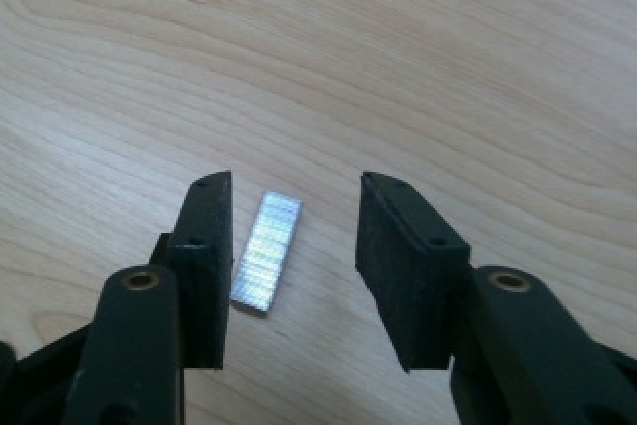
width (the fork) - Not in this picture.
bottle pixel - Not in frame.
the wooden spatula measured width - No wooden spatula visible.
